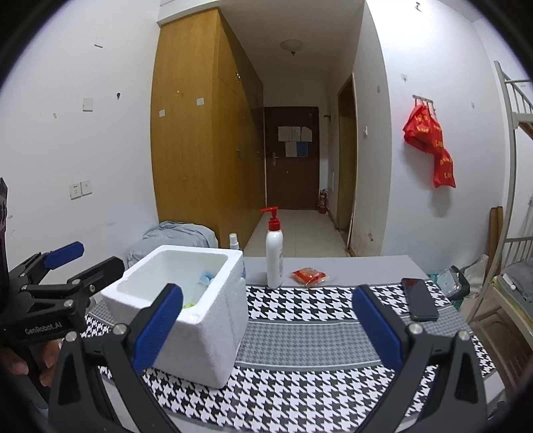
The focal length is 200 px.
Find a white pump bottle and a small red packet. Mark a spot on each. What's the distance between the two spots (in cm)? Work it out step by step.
White pump bottle: pixel (274, 256), depth ≈ 46.6 cm
Small red packet: pixel (308, 275), depth ≈ 50.3 cm
Offset in the image plane ≈ 10.5 cm
Depth offset = 50.3 - 46.6 = 3.7 cm
Total distance = sqrt(offset in the image plane^2 + depth offset^2) = sqrt(10.5^2 + 3.7^2) = 11.1 cm
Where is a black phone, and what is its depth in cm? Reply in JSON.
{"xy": [419, 298], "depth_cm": 37.2}
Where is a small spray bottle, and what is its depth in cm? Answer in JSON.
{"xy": [234, 241], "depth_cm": 50.9}
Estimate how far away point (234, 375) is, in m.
0.26
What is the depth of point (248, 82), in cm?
221.2
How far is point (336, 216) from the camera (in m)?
2.94
